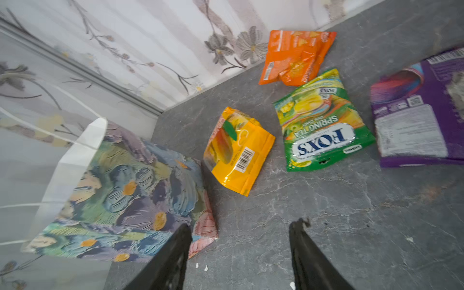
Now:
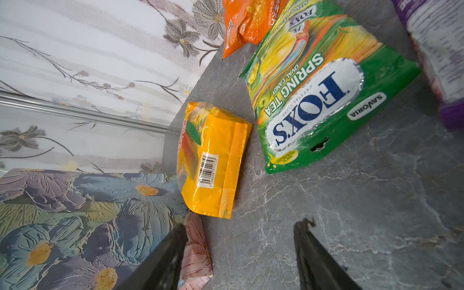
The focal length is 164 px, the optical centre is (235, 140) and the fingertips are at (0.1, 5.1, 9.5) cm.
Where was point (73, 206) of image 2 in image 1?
[147, 160]
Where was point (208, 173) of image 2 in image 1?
[244, 161]
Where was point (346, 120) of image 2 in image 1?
[341, 152]
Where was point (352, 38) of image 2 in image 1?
[352, 116]
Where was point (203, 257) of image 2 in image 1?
[213, 223]
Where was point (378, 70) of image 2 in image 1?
[360, 135]
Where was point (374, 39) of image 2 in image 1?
[361, 121]
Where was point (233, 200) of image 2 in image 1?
[252, 184]
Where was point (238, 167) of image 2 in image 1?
[262, 163]
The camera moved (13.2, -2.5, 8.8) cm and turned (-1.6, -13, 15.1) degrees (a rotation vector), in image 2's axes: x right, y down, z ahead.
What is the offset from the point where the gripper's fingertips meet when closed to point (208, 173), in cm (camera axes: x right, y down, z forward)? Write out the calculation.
Same point in image 1: (244, 161)
Lens distortion: small
Corrected for the turn = (244, 161) rotated by (1.6, 13, -15.1) degrees = (287, 149)
Shift in x = 287 - 208 = 79 px
Pixels from centre = 287 - 235 = 52 px
Depth = (focal length × move right - pixels from centre × move ahead) / shift = (164 × 13.2 - 52 × 8.8) / 79 = (2164.8 - 457.6) / 79 = 1707.2 / 79 = 21.6 cm
Right of the camera ≈ -3.6 cm
Down from the camera ≈ 4.0 cm
From the fingertips = (right, down, depth) - fingertips = (-3.6, 4.0, 21.6) - (0.1, 5.1, 9.5) = (-3.7, -1.1, 12.1) cm
Between the fingers? no
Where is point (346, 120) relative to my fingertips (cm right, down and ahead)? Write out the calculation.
Same point in image 1: (341, 152)
Lens distortion: small
Corrected for the turn = (341, 152) rotated by (1.6, 13, -15.1) degrees = (402, 110)
Shift in x = 402 - 346 = 56 px
Pixels from centre = 402 - 235 = 167 px
Depth = (focal length × move right - pixels from centre × move ahead) / shift = (164 × 13.2 - 167 × 8.8) / 56 = (2164.8 - 1469.6) / 56 = 695.2 / 56 = 12.4 cm
Right of the camera = (x - centre x) × depth / focal length = (346 - 235) × 12.4 / 164 = 8.4 cm
Down from the camera = (y - centre y) × depth / focal length = (120 - 140) × 12.4 / 164 = -1.5 cm
From the fingertips = (right, down, depth) - fingertips = (8.4, -1.5, 12.4) - (0.1, 5.1, 9.5) = (8.3, -6.6, 2.9) cm
Between the fingers? no
